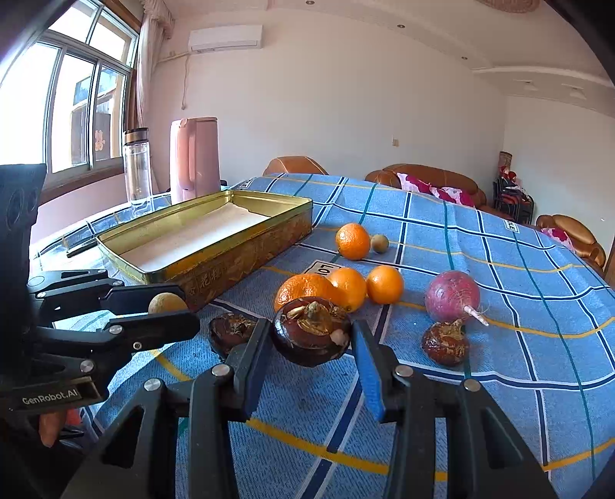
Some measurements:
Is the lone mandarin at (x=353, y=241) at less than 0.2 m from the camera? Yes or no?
No
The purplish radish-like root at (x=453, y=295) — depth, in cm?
16.4 cm from the camera.
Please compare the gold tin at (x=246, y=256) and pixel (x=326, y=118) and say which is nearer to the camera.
That's the gold tin at (x=246, y=256).
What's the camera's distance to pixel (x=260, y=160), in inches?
Pixel (x=260, y=160) sits about 93.3 in away.
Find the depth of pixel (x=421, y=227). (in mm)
382 mm, roughly.
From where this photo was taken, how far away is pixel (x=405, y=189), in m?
It's roughly 2.292 m from the lens.
